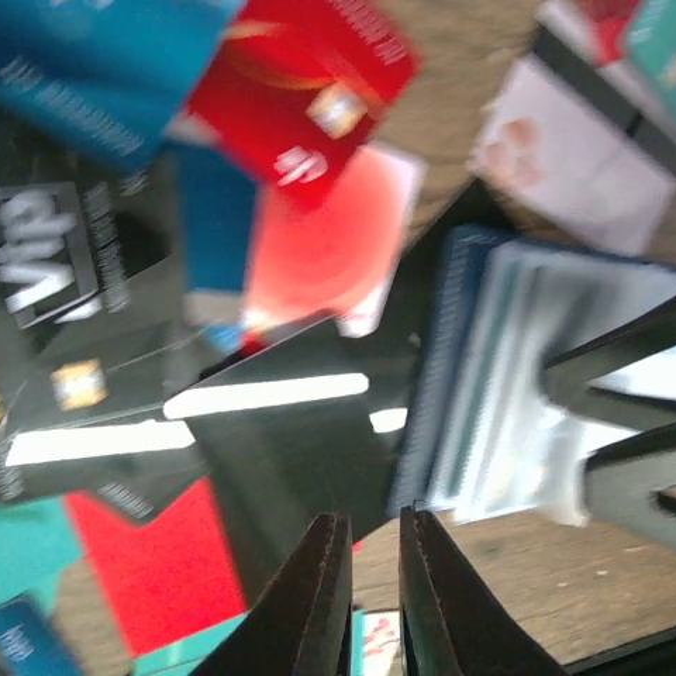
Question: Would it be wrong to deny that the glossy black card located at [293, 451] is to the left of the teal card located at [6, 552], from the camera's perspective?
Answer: No.

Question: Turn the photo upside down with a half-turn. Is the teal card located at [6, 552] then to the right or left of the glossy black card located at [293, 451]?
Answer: Right.

